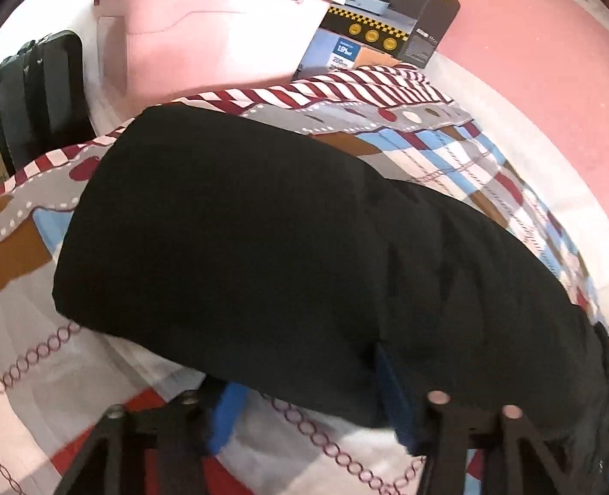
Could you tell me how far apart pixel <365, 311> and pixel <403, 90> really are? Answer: Around 416 millimetres.
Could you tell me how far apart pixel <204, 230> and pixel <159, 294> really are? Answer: Around 29 millimetres.
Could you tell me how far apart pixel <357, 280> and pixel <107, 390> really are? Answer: Around 110 millimetres.
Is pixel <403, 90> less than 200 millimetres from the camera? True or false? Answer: false
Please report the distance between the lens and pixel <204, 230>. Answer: I'd estimate 93 millimetres.
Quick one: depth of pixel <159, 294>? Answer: Approximately 84 millimetres.
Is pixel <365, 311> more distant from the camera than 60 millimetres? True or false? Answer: true
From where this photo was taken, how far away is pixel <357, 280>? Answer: Somewhere near 105 millimetres.
